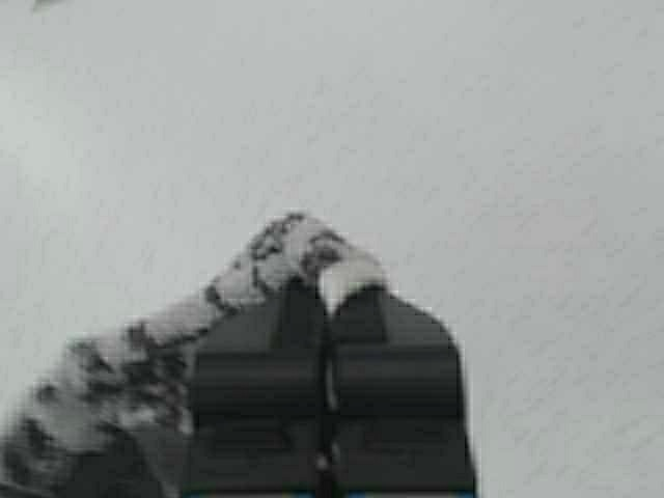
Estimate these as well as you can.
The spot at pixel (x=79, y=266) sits 0.41 m from the camera.
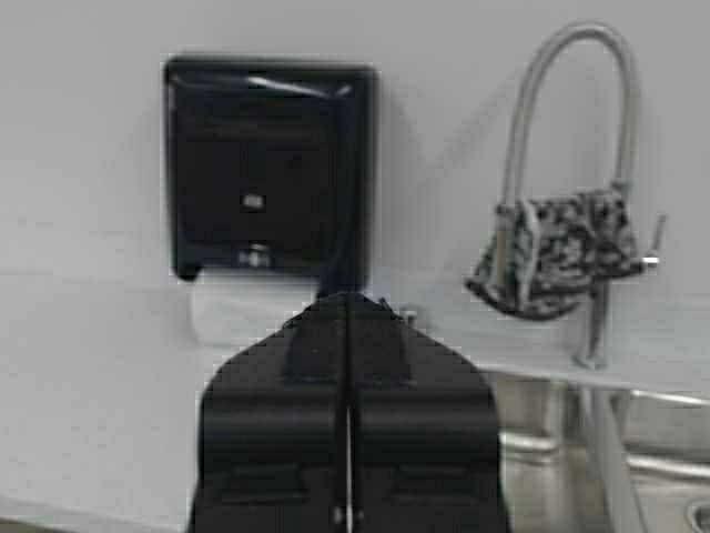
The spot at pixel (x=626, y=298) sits 1.12 m from the camera.
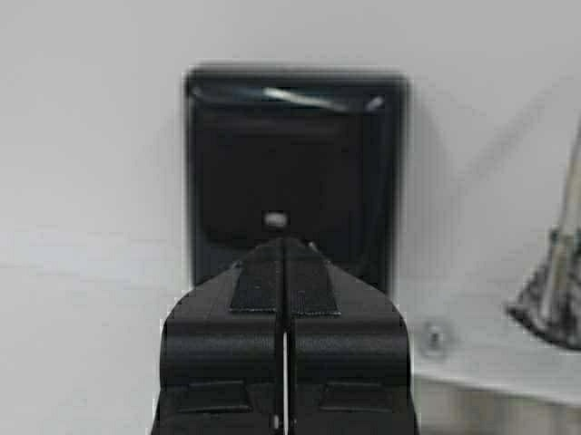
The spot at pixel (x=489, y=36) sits 0.82 m from the camera.
